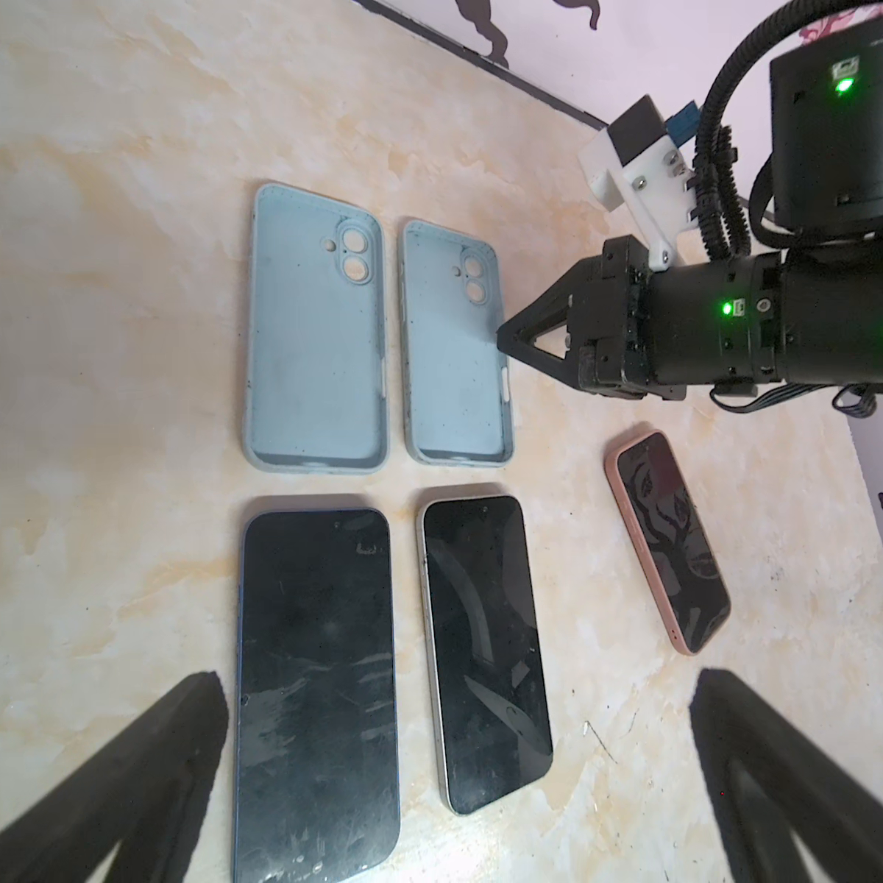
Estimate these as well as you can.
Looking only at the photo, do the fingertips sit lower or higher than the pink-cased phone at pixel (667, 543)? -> lower
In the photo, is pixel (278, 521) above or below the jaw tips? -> above
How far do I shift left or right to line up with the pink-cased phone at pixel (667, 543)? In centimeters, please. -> right: 16.2 cm
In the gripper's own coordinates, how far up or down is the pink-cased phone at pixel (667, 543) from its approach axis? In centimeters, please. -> down: 15.7 cm
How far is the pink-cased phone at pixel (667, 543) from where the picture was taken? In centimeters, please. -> roughly 37.2 cm
